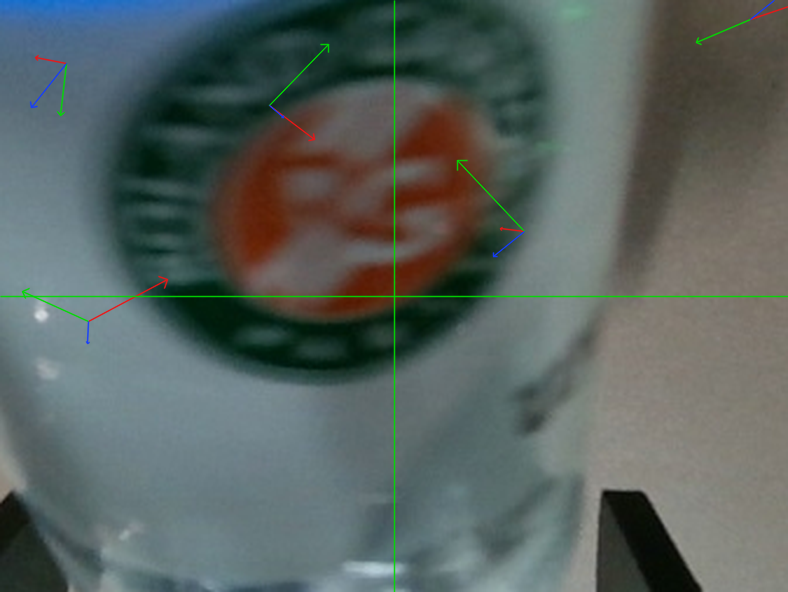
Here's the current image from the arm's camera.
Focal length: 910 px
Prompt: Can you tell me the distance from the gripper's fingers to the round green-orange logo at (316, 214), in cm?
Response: 8.1 cm.

